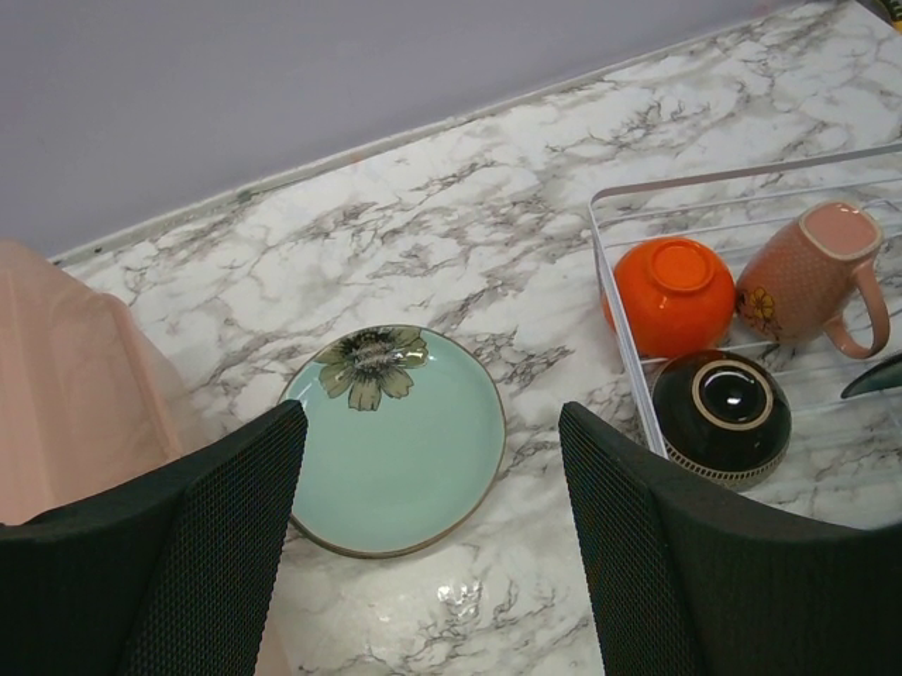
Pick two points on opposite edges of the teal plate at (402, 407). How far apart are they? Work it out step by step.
Real span ≈ 19.7 cm
Edge pixels: (385, 325), (406, 553)
Span in the image = √((406 − 385)² + (553 − 325)²) = 229 px
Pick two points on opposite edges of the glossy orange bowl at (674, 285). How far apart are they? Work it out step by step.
Real span ≈ 8.7 cm
Edge pixels: (626, 311), (731, 278)
Span in the image = √((731 − 626)² + (311 − 278)²) = 110 px
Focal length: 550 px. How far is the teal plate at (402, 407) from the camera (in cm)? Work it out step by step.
Depth = focal length × real span ÷ span in the image = 550 × 19.7 ÷ 229 = 47.3 cm
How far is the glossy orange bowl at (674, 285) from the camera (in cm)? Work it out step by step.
Depth = focal length × real span ÷ span in the image = 550 × 8.7 ÷ 110 = 43.5 cm
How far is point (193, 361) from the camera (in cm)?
54.3
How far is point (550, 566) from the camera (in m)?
0.425
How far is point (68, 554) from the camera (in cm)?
6.0
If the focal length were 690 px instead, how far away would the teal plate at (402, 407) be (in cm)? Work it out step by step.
Depth = focal length × real span ÷ span in the image = 690 × 19.7 ÷ 229 = 59.4 cm
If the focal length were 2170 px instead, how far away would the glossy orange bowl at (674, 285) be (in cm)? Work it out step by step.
Depth = focal length × real span ÷ span in the image = 2170 × 8.7 ÷ 110 = 171.6 cm
